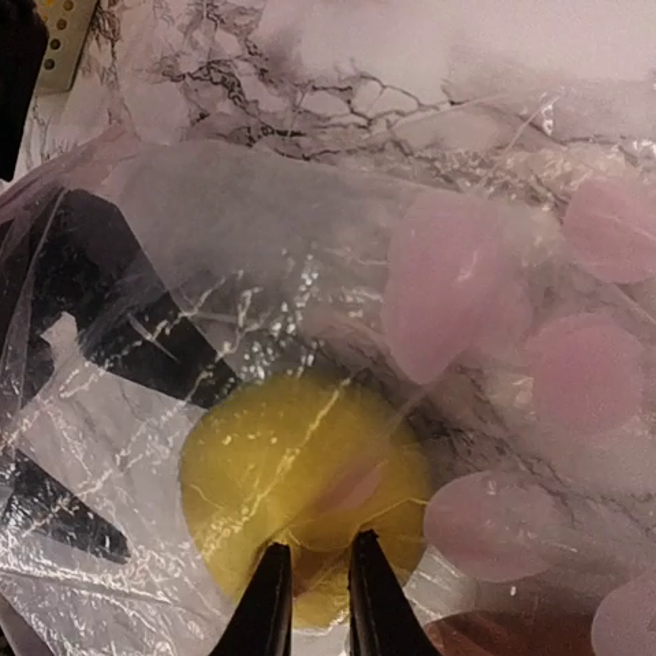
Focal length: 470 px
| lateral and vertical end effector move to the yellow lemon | Left: 0 cm and up: 1 cm |
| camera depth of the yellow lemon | 11 cm |
